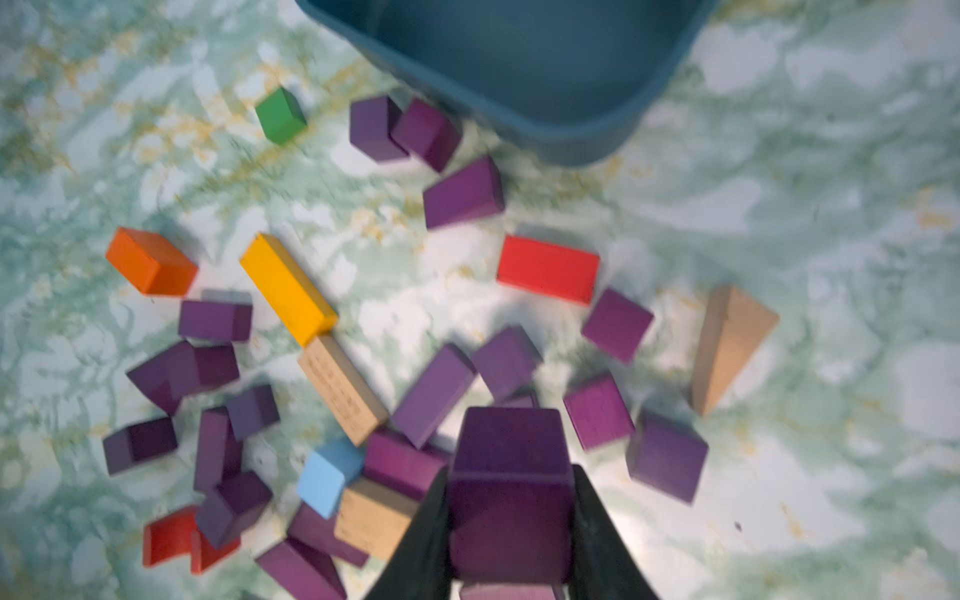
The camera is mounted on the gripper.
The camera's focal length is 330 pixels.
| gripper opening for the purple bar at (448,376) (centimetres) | 2.9 |
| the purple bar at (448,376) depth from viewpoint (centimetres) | 21.4 |
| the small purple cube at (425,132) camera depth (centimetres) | 21.4 |
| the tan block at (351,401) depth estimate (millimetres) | 227 |
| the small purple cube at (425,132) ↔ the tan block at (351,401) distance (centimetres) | 17.3 |
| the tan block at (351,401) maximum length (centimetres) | 7.4 |
